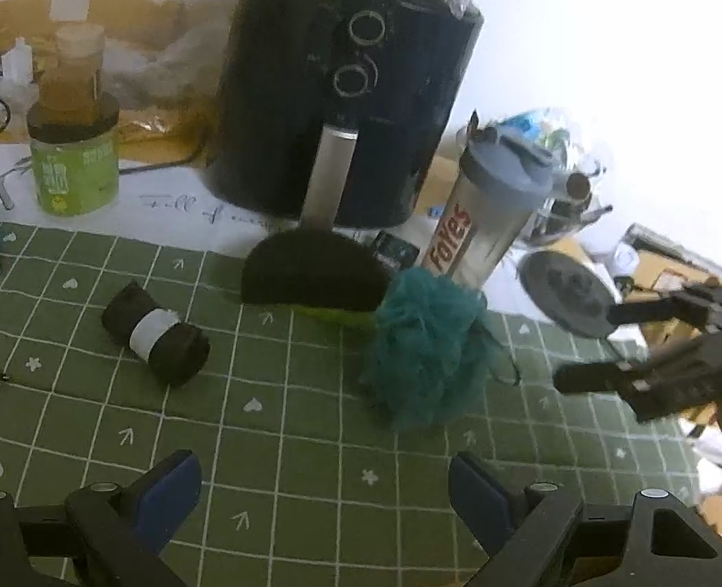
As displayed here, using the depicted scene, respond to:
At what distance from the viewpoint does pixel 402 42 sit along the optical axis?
0.409 metres

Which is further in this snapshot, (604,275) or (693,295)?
(604,275)

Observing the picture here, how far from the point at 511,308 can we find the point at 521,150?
0.204 metres

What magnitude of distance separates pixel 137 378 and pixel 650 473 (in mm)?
508

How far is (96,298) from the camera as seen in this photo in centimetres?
40.7

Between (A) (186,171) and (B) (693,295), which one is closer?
(B) (693,295)

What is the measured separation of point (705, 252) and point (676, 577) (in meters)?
1.212

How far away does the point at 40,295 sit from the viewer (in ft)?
1.281

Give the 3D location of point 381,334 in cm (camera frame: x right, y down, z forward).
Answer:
(1.6, 3.1, 38.5)

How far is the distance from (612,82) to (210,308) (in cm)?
76.5

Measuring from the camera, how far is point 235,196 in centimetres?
53.5

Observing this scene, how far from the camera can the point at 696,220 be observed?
932 millimetres

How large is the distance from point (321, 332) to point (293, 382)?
0.206 feet

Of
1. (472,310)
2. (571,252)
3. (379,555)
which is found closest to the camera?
(379,555)

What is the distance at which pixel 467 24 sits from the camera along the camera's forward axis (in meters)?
0.417

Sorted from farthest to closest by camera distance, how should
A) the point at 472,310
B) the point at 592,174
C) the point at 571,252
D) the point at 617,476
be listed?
the point at 571,252, the point at 592,174, the point at 617,476, the point at 472,310

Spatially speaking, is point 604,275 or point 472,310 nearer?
point 472,310

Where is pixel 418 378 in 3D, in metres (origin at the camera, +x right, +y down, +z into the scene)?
(0.042, 0.062, 0.366)

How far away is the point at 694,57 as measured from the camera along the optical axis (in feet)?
2.299

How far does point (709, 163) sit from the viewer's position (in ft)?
2.753

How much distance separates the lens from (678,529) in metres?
0.072

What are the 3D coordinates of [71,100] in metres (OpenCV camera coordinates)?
(-0.251, -0.178, 0.376)

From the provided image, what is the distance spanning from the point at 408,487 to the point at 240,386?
15.5cm
